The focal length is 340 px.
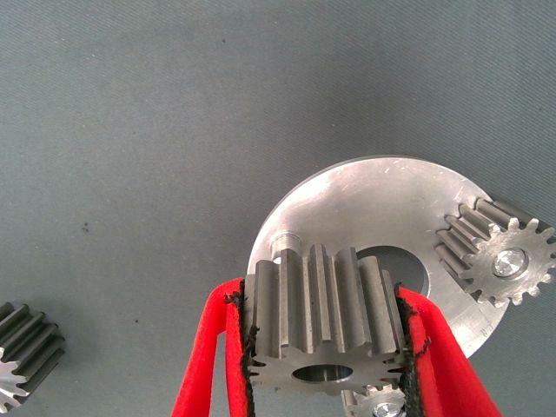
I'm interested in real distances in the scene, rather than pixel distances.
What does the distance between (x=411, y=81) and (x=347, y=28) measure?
0.120 ft

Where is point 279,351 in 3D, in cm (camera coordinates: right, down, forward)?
(-0.1, 3.2, 7.7)

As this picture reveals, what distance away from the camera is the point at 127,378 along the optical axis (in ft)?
0.678

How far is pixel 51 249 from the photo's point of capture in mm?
179

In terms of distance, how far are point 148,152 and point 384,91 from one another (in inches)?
4.46

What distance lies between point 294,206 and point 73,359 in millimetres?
166

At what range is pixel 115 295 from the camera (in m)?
0.187

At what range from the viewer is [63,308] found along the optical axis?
19.1 cm

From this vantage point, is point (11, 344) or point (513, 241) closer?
point (513, 241)

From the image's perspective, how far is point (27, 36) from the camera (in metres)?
0.146

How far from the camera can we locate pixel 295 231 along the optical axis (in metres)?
0.166

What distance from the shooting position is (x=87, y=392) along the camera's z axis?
21.1 centimetres

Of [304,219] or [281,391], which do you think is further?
[304,219]

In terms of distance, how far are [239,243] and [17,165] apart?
4.52 inches

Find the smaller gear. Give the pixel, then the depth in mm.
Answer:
(324, 326), 76 mm

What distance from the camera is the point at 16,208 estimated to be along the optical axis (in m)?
0.172

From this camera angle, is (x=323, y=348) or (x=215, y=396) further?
(x=215, y=396)

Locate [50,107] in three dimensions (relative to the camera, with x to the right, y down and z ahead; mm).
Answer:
(-108, -49, 155)
